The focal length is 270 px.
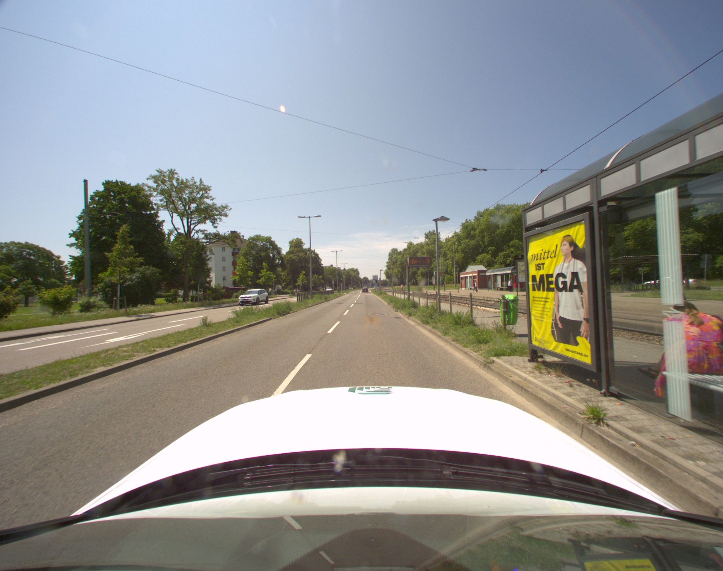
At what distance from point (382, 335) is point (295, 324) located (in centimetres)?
448

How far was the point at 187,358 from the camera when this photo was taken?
6.09 meters

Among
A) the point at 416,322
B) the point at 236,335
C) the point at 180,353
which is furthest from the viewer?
the point at 416,322

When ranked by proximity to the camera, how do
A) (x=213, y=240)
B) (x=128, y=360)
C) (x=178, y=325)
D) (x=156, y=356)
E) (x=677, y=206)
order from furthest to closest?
(x=213, y=240) → (x=178, y=325) → (x=156, y=356) → (x=128, y=360) → (x=677, y=206)

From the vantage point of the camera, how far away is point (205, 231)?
117ft

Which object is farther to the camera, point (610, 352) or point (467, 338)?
point (467, 338)

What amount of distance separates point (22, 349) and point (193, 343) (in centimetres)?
557

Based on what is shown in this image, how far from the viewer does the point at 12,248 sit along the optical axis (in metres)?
56.6

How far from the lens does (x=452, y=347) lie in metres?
6.52

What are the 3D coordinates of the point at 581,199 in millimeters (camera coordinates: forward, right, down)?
(3335, 2649, -1028)

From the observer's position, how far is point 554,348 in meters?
3.85

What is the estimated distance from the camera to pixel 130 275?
997 inches

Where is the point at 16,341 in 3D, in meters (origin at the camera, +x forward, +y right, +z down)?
(9.94, -12.86, 2.10)

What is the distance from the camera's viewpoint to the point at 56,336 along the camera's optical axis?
35.1 ft

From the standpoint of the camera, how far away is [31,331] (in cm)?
1220

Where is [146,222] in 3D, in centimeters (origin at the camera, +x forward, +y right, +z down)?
(3130, -2552, -698)

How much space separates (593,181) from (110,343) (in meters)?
12.0

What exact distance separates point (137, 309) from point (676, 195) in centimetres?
2694

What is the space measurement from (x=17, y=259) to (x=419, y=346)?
3660 inches

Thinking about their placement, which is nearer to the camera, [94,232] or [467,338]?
[467,338]

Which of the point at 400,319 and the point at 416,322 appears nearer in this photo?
the point at 416,322

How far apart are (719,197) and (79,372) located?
968 cm

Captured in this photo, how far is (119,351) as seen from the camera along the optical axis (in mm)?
6417
